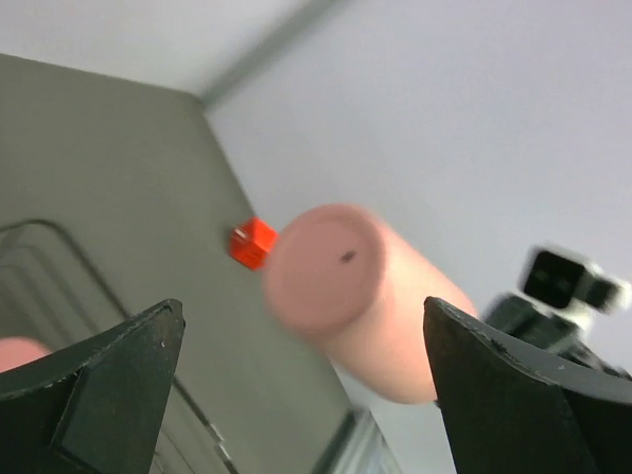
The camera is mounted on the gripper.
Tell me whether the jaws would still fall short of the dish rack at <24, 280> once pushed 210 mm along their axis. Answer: No
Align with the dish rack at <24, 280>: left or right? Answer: The answer is left.
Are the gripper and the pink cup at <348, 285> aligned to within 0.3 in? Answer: No
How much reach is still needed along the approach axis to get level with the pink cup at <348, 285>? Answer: 1.4 cm in the pointing direction.
